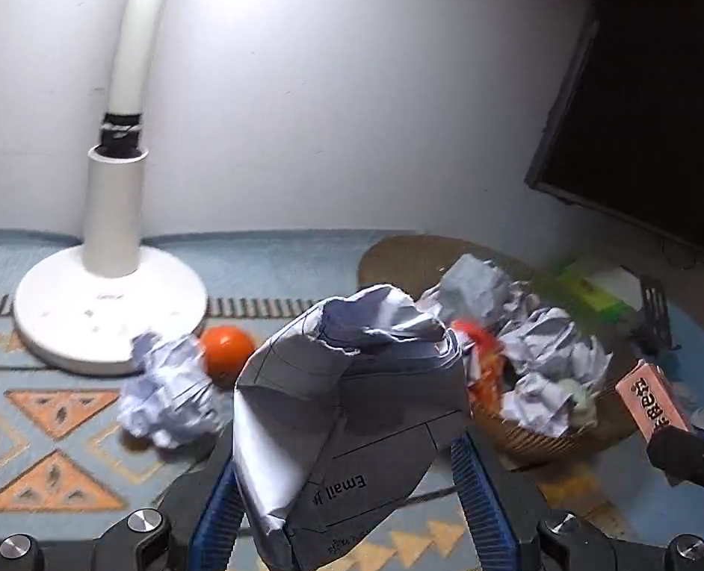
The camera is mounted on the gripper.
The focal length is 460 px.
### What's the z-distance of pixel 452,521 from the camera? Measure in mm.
257

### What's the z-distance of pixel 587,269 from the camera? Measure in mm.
613

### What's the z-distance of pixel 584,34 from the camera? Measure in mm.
349

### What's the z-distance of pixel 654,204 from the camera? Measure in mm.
496

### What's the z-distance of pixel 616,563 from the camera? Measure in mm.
59

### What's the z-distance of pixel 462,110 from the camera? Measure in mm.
467

